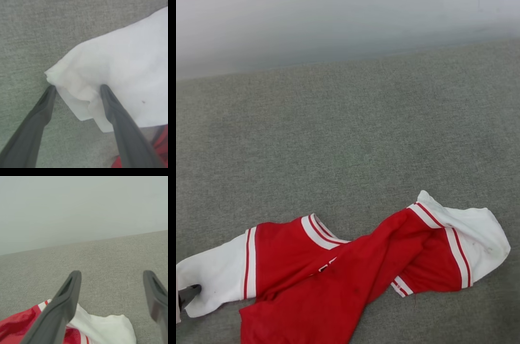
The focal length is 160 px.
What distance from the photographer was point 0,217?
0.693m

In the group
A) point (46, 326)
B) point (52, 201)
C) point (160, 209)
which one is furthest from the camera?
point (52, 201)

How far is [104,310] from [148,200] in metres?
0.482

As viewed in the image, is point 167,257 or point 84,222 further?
point 84,222

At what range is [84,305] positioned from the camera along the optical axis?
266mm

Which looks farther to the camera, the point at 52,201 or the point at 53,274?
the point at 52,201

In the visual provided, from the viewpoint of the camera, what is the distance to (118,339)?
18.1 centimetres

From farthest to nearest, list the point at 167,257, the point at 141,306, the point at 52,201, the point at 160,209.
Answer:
the point at 52,201 > the point at 160,209 > the point at 167,257 > the point at 141,306

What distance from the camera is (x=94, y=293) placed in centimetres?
28.0

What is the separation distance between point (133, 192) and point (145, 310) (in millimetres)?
468

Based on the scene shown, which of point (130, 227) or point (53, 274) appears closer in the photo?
point (53, 274)

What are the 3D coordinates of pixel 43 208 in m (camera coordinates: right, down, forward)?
(-0.155, -0.200, 0.643)

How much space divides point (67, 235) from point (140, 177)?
1.179 feet

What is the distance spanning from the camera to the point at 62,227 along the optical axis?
26.46 inches

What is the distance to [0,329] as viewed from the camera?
204 mm

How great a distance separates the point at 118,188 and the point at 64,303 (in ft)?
1.858

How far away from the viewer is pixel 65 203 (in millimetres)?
618

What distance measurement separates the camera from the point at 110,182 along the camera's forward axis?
0.549m

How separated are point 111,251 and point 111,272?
3.59 inches

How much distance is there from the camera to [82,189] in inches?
22.79

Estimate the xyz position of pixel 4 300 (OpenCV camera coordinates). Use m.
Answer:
(-0.157, 0.080, 0.335)

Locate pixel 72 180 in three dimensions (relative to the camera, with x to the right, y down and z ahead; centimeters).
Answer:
(-3.9, -28.1, 56.8)

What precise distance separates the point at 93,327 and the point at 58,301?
14.9 centimetres
